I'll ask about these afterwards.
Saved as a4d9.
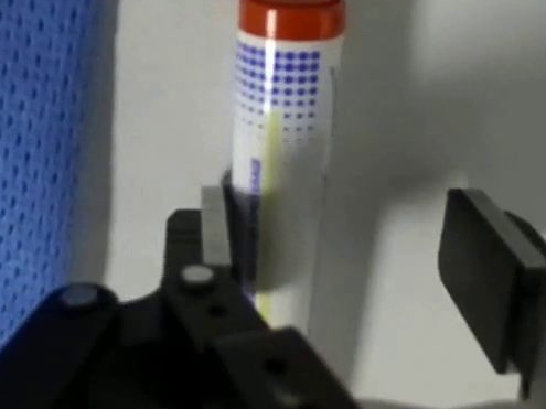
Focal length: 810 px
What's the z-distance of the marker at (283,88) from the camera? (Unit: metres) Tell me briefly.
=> Roughly 0.152 m.
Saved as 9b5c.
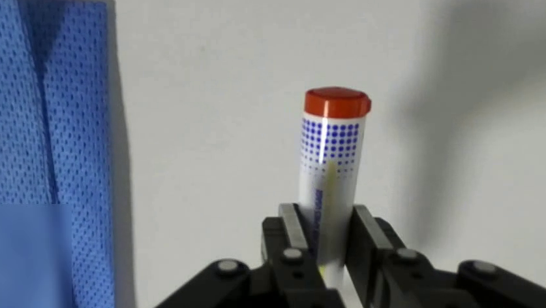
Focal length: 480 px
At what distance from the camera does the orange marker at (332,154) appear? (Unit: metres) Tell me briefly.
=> Roughly 0.150 m from the viewpoint.
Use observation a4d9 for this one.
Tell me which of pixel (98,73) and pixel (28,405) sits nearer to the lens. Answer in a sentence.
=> The nearer one is pixel (28,405).
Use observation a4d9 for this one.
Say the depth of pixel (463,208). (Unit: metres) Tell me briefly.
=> Roughly 0.160 m from the viewpoint.
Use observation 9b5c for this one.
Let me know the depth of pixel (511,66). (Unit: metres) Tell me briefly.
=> About 0.239 m.
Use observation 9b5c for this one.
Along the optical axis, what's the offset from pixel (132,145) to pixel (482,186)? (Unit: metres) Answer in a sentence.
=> It's 0.040 m deeper.
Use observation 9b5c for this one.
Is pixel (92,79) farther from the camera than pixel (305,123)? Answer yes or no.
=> yes
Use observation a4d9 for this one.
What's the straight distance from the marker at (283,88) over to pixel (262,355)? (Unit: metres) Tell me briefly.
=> About 0.065 m, straight-line.
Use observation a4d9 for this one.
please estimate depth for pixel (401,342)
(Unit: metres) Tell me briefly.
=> Roughly 0.200 m from the viewpoint.
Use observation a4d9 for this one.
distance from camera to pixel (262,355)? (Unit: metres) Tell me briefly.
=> 0.101 m or so.
